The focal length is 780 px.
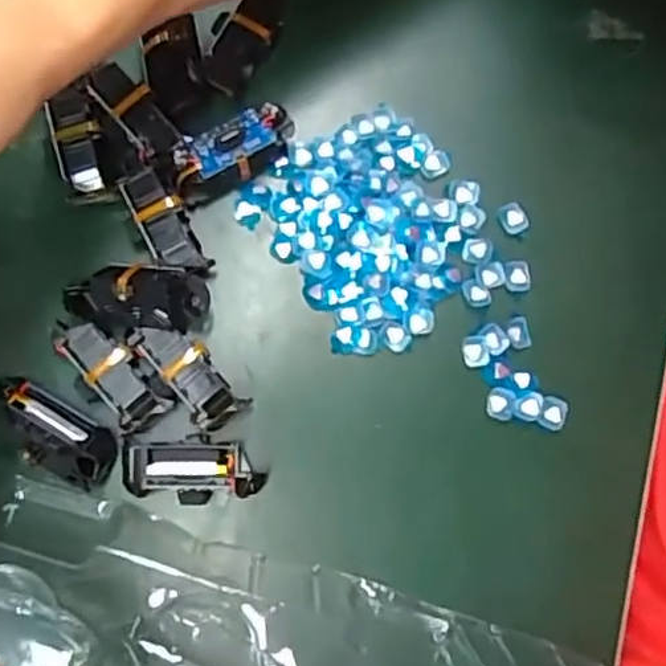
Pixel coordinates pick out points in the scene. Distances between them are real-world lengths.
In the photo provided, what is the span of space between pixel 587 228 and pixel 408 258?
0.259ft

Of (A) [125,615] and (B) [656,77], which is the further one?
(B) [656,77]

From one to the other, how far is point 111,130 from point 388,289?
5.18 inches

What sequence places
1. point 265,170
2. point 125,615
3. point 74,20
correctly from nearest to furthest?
1. point 74,20
2. point 125,615
3. point 265,170

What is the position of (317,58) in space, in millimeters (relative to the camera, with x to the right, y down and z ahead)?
(-7, -122, 340)

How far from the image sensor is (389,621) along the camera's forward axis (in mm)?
301

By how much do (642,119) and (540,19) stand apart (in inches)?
2.51

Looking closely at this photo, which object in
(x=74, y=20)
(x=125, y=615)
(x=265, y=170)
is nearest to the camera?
(x=74, y=20)

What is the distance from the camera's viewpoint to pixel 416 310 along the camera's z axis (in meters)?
0.321

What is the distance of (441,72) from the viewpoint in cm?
34.3

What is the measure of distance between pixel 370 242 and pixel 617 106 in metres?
0.128

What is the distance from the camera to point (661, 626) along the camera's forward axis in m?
0.412

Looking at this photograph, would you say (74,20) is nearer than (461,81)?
Yes

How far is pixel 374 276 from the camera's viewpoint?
0.320 meters

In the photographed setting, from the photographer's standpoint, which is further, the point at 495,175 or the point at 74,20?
the point at 495,175

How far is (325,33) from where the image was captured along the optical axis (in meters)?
0.340

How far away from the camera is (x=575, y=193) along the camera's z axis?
33.8cm

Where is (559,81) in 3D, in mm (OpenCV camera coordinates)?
(99, -111, 347)

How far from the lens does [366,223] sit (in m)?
0.322

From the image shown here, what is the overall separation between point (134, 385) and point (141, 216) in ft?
0.219

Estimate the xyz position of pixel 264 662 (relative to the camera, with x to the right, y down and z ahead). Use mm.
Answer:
(-26, 124, 297)

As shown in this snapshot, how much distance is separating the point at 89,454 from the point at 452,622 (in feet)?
0.496

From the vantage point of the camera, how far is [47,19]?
0.658 feet
